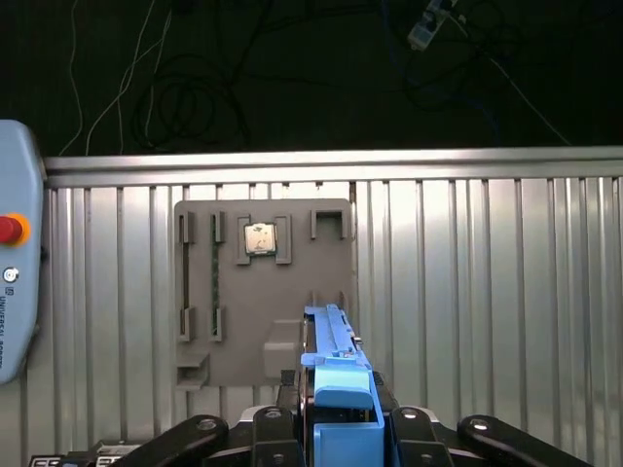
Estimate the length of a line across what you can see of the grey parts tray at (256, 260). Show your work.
Physical size: about 20.0 cm
Edges: (176, 295), (350, 293)
Apparent size = sqrt((350 - 176)^2 + (295 - 293)^2) = 174 px
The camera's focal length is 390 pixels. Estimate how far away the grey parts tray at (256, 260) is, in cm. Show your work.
Depth = focal length * physical size / apparent size = 390 * 20.0 / 174 = 44.8 cm
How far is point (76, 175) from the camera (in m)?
0.46
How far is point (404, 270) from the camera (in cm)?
46.0
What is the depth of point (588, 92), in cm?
130.9
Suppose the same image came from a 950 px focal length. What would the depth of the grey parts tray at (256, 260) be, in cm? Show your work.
Depth = focal length * physical size / apparent size = 950 * 20.0 / 174 = 109.2 cm
